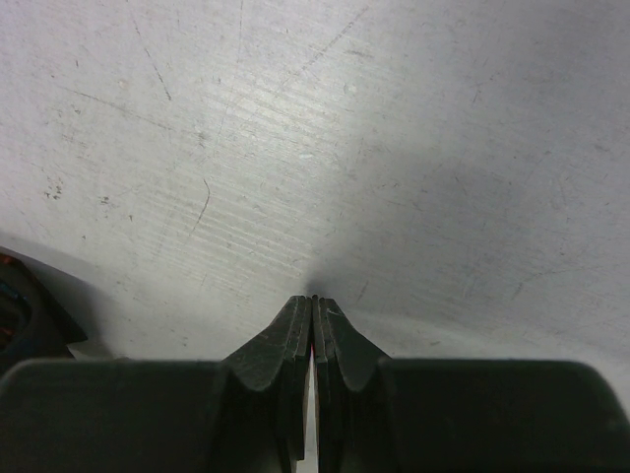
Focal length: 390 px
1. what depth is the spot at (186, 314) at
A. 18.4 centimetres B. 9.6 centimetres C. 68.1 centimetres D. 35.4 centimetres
A
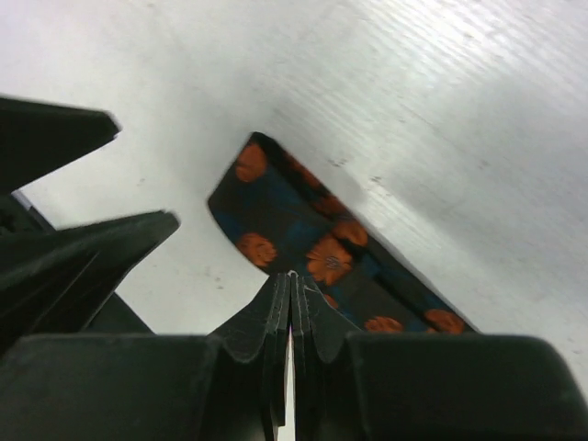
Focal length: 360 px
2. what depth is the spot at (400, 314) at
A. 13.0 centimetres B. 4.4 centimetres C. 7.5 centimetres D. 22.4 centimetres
D
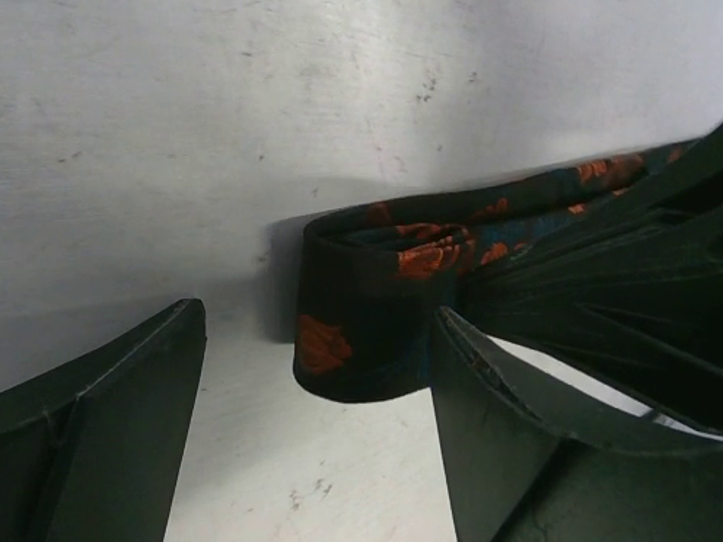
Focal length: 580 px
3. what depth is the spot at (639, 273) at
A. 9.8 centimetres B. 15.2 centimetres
B
